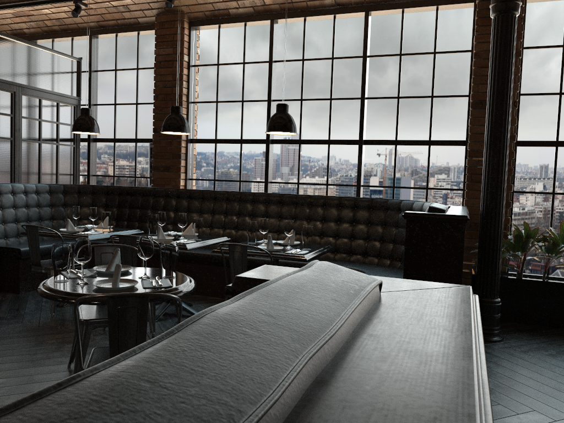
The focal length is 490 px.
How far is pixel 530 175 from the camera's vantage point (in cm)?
540

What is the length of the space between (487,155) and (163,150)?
4270mm

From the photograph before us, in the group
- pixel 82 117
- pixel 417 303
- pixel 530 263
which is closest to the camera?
pixel 417 303

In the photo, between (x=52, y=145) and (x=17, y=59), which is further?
(x=52, y=145)

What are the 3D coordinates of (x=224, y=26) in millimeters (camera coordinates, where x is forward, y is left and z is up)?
(6625, 773, 2506)

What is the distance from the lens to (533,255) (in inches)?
214

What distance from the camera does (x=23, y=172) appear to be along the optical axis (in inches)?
256

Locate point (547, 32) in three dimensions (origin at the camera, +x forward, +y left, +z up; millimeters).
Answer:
(5282, -2874, 1933)

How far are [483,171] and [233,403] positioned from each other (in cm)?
448

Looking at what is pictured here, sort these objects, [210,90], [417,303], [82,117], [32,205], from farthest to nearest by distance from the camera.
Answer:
1. [210,90]
2. [32,205]
3. [82,117]
4. [417,303]

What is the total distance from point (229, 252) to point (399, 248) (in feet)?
6.71

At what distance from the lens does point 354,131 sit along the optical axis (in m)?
6.07

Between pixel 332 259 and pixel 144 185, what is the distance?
323cm

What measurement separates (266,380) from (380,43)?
6042 mm

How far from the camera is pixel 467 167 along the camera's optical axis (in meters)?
5.44

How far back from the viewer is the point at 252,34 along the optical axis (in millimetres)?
6490

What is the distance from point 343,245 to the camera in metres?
5.50

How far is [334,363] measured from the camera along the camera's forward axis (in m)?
0.53

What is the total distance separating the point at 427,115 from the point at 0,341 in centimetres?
487

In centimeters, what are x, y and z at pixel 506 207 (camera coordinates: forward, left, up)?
(532, -244, 4)

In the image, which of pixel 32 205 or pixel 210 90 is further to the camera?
pixel 210 90

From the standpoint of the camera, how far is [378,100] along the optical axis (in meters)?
5.95

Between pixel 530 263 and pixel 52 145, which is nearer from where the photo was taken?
pixel 530 263
